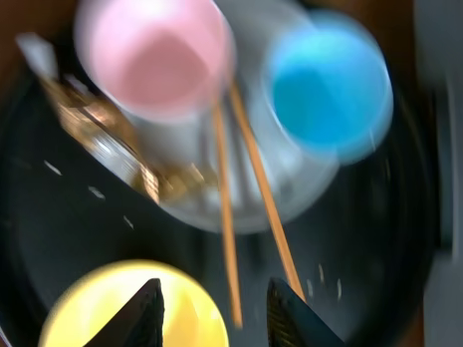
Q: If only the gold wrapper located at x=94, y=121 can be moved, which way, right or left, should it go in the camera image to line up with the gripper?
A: right
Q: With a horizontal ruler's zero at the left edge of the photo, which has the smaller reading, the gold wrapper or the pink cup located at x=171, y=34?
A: the gold wrapper
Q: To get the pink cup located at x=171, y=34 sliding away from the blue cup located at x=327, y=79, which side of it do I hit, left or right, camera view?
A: right
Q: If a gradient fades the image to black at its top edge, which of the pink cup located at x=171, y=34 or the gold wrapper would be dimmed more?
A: the pink cup
